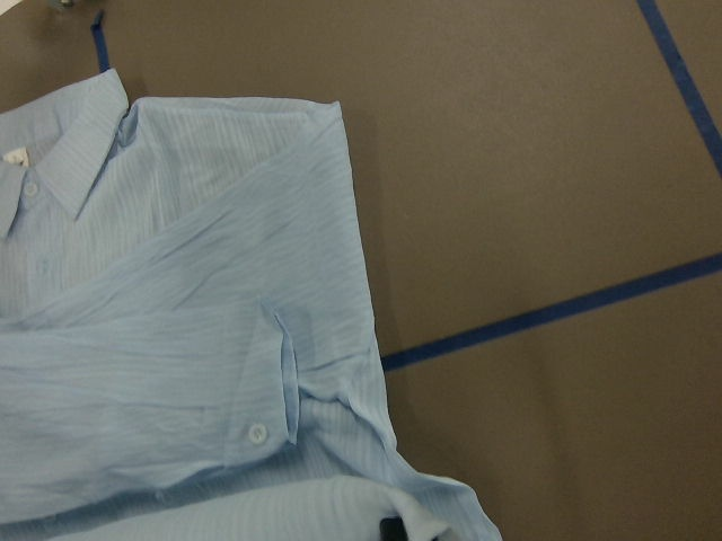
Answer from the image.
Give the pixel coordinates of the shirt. <182, 338>
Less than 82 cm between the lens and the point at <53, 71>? yes
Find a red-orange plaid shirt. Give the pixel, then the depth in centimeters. I can't answer that: there isn't a red-orange plaid shirt in the photo.
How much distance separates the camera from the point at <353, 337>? 32.7 cm
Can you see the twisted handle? no
